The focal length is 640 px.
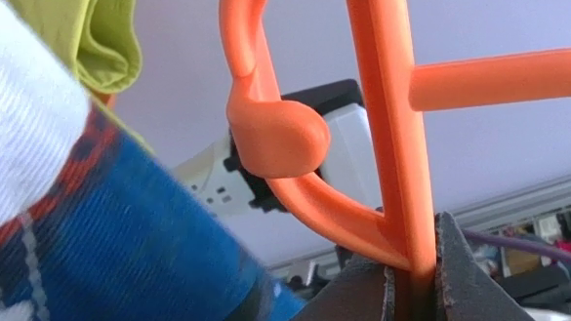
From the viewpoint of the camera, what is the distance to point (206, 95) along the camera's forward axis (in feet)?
2.90

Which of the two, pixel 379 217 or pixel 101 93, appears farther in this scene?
pixel 101 93

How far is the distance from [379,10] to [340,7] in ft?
2.37

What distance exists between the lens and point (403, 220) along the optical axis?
10.2cm

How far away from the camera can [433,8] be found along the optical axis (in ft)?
2.52

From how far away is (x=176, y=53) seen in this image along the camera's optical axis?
87.1cm

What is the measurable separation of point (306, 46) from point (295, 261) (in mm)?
330

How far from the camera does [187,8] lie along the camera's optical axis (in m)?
0.84

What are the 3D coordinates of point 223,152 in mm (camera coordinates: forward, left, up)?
(584, 52, 7)

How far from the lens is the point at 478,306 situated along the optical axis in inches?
3.43

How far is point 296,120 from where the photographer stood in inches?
3.92

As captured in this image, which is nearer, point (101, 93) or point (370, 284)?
point (370, 284)

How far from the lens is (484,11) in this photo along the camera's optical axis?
2.478 feet

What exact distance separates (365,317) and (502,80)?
3.9 centimetres

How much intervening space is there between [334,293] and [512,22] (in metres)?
0.74

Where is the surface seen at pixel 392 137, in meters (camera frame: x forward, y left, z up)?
(0.096, -0.016, 0.004)

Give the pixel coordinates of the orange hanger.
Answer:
[374, 3]
